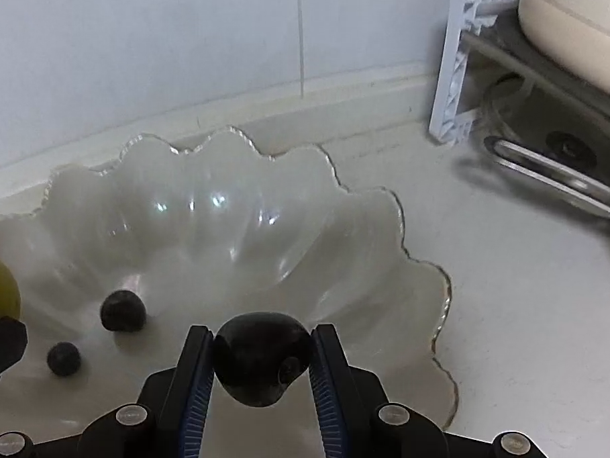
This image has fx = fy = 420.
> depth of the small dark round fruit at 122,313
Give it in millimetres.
Maybe 240 millimetres.
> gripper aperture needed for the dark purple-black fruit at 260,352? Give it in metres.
I'd put it at 0.028 metres.
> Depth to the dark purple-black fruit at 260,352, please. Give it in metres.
About 0.109 metres from the camera.
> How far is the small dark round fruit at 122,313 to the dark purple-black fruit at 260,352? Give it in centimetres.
My estimate is 15.7 centimetres.
